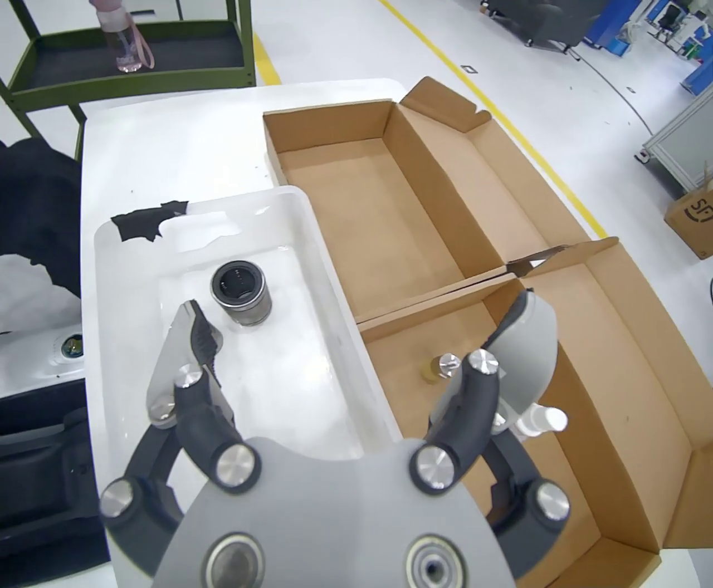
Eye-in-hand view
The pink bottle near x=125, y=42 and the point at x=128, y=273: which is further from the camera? the pink bottle near x=125, y=42
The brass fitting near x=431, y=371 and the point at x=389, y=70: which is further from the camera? the point at x=389, y=70
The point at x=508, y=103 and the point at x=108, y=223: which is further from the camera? the point at x=508, y=103
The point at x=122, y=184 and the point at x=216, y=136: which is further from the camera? the point at x=216, y=136
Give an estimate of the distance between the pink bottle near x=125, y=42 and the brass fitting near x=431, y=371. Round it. about 111cm
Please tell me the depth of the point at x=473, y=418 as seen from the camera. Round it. about 7cm
